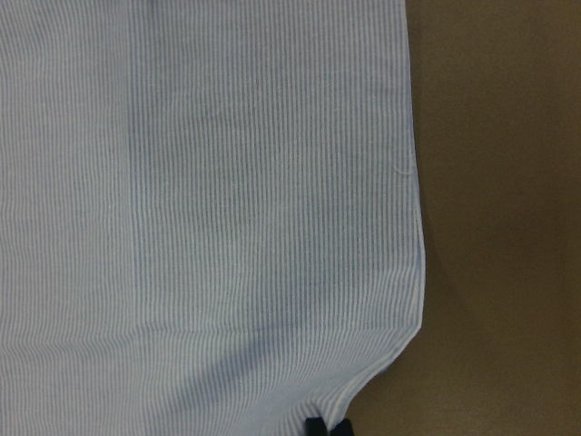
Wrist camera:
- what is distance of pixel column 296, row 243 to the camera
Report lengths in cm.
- About 22.0 centimeters
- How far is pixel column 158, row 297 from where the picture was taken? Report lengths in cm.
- About 22.7 centimeters
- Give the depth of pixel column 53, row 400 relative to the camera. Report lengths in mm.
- About 240 millimeters
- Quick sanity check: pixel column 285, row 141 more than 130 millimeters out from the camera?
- Yes
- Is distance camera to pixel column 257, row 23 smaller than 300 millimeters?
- Yes
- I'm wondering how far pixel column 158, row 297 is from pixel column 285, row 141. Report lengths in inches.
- About 4.3 inches
